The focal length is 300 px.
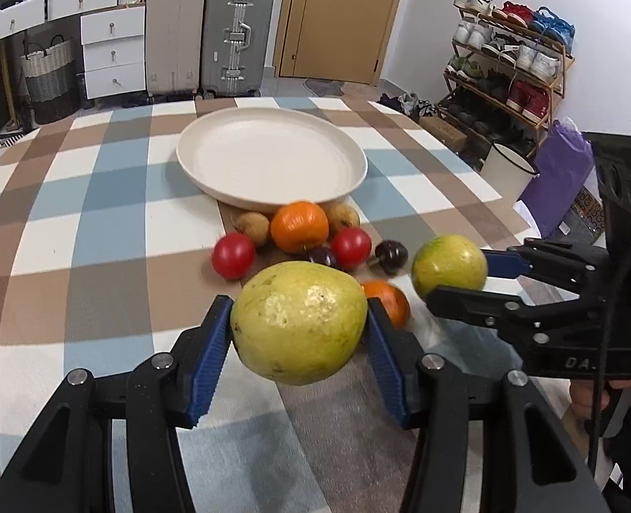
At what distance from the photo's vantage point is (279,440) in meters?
0.142

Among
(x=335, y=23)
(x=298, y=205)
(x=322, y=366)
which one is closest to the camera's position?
(x=322, y=366)

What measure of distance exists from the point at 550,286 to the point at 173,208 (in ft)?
1.349

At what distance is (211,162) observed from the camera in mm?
284

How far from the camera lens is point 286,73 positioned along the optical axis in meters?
1.900

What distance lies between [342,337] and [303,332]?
0.014m

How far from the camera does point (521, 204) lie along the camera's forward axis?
1.087 meters

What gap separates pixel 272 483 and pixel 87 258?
0.200 m

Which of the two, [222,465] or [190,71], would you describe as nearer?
[222,465]

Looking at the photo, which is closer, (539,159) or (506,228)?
(506,228)

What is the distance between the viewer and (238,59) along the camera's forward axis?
1267mm

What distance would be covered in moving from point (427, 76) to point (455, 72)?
0.594 meters

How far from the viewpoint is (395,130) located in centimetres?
45.2

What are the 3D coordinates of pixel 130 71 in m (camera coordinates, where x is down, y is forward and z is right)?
(-0.918, 1.092, -0.939)

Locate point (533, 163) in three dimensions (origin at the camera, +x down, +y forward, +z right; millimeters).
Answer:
(-394, 1068, 1020)

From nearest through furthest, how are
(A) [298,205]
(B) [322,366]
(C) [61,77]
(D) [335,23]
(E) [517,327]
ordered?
1. (B) [322,366]
2. (E) [517,327]
3. (A) [298,205]
4. (C) [61,77]
5. (D) [335,23]

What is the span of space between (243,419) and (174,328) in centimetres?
7.0

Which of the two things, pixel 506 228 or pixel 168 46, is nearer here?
pixel 506 228

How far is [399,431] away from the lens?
15.6 cm

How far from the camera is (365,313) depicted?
112 mm

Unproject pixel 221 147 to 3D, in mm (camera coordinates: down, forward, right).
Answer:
(-121, 308, -104)

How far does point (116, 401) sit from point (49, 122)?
1833 mm

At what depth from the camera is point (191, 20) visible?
1024 millimetres
